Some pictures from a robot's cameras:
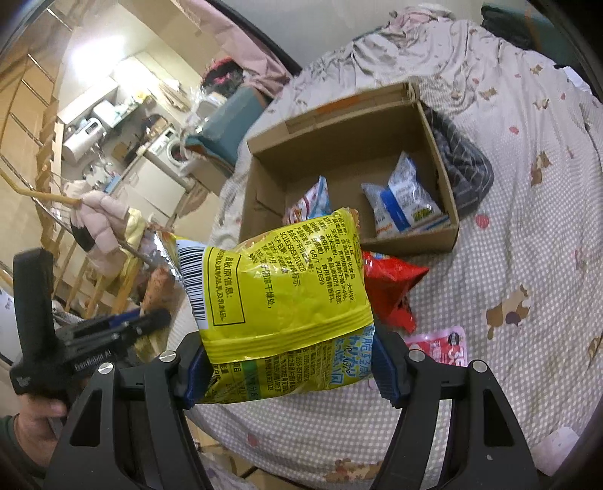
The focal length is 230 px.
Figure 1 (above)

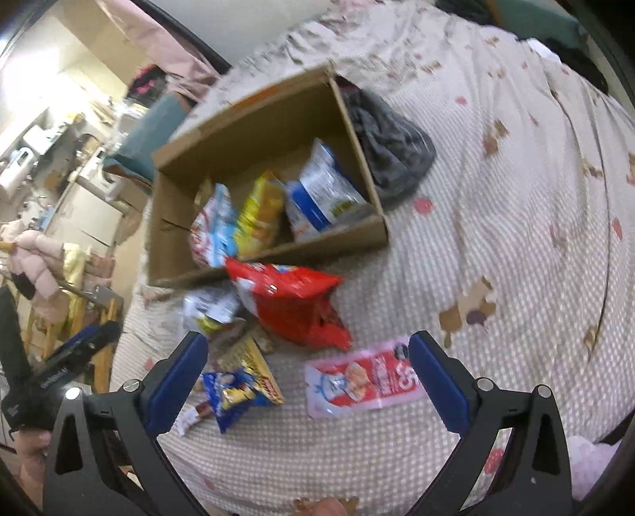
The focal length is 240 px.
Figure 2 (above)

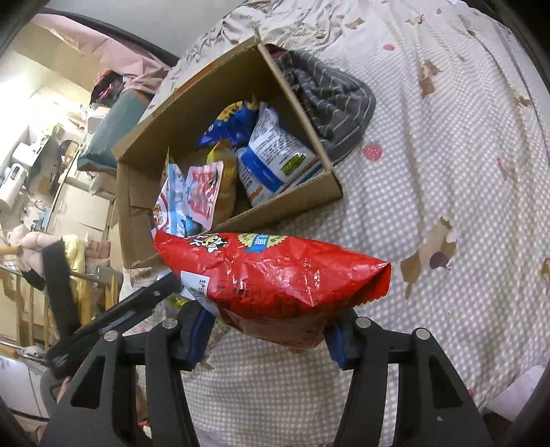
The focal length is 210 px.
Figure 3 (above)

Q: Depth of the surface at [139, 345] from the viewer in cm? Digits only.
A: 6.4
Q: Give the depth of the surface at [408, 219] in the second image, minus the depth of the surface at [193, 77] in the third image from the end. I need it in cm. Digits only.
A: -230.4
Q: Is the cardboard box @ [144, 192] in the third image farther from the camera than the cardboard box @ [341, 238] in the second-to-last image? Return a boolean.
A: True
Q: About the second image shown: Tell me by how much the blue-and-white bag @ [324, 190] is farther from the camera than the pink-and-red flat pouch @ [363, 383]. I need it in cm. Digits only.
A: 4.8
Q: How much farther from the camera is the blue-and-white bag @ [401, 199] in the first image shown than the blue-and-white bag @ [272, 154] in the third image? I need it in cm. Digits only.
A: 5.4
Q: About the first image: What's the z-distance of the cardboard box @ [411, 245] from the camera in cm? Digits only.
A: 22.7
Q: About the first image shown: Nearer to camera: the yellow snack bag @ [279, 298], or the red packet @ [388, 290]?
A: yellow snack bag
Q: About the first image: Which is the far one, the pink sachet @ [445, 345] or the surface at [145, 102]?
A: surface at [145, 102]
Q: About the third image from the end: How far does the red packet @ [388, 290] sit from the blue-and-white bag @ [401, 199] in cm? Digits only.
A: 12.8
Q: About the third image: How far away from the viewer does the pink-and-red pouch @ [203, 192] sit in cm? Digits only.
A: 18.8
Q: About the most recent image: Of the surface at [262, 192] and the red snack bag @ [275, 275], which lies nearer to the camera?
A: red snack bag @ [275, 275]
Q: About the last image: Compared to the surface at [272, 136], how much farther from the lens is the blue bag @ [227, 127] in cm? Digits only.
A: 3.5
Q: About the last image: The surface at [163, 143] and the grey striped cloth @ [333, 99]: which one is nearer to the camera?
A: grey striped cloth @ [333, 99]
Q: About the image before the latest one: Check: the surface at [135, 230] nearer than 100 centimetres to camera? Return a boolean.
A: False
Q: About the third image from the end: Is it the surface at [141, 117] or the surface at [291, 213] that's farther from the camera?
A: surface at [141, 117]
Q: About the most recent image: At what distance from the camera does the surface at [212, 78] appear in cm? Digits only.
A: 20.3
